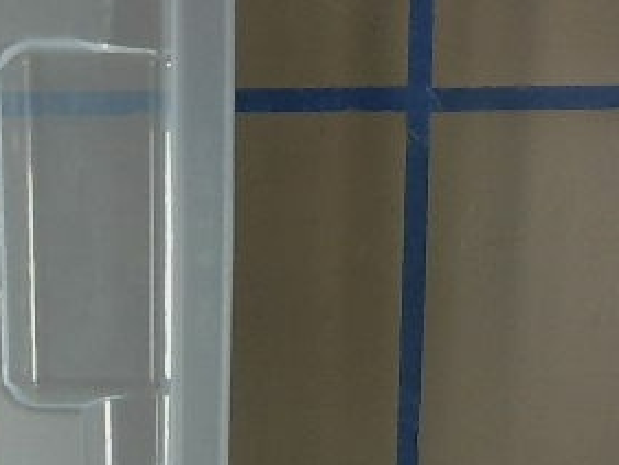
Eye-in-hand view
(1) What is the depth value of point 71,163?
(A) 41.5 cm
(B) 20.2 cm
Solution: (A)
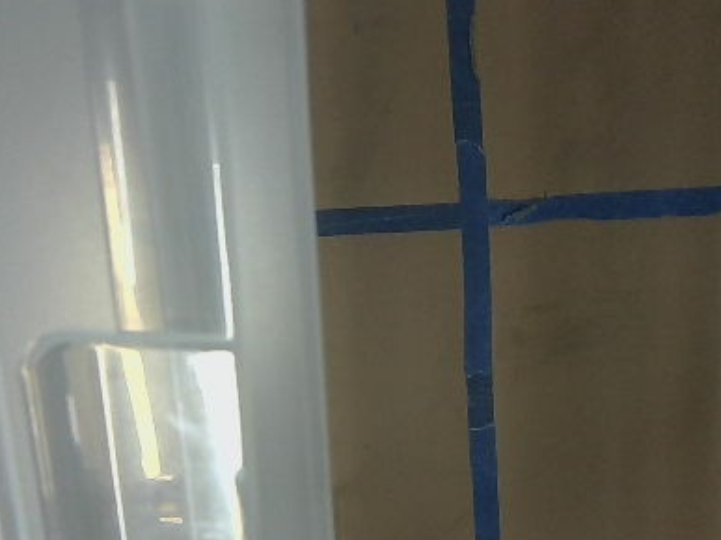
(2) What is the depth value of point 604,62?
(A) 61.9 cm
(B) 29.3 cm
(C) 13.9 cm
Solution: (B)
